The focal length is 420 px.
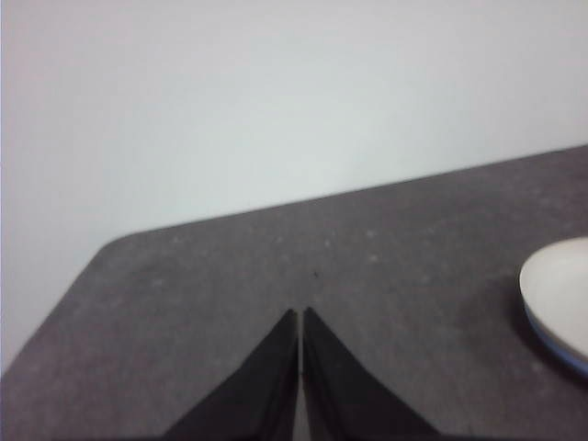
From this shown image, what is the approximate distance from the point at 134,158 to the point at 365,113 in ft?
1.303

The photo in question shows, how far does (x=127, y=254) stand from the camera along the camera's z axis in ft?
2.232

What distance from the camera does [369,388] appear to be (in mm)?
80

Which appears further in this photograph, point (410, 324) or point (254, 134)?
point (254, 134)

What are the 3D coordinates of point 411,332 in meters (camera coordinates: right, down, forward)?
(0.104, 0.105, 0.394)

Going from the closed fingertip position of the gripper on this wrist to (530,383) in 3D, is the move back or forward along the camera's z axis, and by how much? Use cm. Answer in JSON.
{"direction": "forward", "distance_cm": 19.5}

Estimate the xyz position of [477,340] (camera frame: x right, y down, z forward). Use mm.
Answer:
(155, 105, 370)

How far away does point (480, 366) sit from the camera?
34.2 centimetres

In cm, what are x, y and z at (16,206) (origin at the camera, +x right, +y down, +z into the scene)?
(-47.6, -2.5, 70.3)

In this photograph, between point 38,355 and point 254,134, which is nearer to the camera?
point 38,355

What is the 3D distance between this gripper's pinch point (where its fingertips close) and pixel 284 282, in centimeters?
39.5

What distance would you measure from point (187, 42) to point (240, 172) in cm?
21.8

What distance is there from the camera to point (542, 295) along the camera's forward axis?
375 mm

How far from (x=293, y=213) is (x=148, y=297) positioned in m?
0.284

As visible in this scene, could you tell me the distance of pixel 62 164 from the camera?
0.689m

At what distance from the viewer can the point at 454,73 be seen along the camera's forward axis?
709mm

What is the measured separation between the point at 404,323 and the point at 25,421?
0.355 meters

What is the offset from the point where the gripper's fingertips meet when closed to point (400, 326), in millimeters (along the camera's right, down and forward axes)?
(95, 72, 281)

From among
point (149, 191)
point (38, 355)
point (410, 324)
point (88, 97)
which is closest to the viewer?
point (410, 324)

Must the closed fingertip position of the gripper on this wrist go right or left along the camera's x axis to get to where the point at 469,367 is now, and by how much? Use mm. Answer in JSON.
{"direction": "right", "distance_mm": 137}

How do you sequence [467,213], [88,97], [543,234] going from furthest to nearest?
[88,97]
[467,213]
[543,234]

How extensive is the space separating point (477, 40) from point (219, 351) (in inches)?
24.78

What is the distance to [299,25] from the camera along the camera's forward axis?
64.9 centimetres

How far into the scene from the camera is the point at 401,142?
75.0 cm

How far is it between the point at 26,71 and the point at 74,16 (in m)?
0.112

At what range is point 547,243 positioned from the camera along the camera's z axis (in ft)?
1.645
